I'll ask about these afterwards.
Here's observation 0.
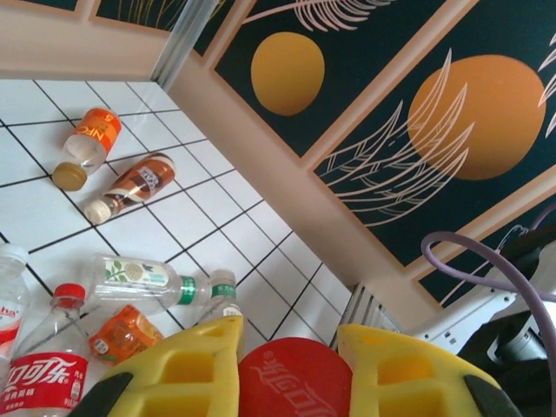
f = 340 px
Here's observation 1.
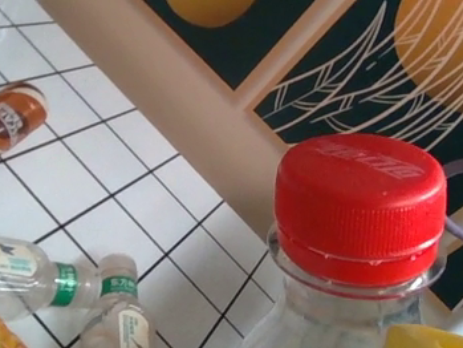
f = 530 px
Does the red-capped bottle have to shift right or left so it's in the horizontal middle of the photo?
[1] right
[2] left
2
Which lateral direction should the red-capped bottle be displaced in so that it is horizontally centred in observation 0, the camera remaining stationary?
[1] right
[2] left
1
